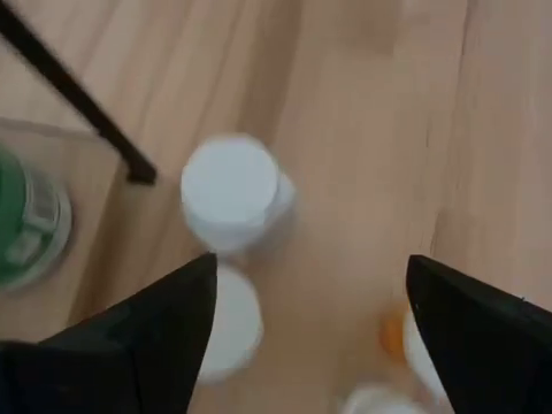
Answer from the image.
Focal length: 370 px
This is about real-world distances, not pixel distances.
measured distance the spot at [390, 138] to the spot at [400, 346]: 13.0 cm
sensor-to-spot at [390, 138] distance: 24.5 cm
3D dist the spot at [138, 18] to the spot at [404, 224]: 24.6 cm
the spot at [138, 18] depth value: 28.4 cm
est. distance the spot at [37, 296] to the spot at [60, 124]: 13.0 cm
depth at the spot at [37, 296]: 17.8 cm
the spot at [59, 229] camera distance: 16.6 cm
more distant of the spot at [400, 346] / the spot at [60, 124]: the spot at [60, 124]
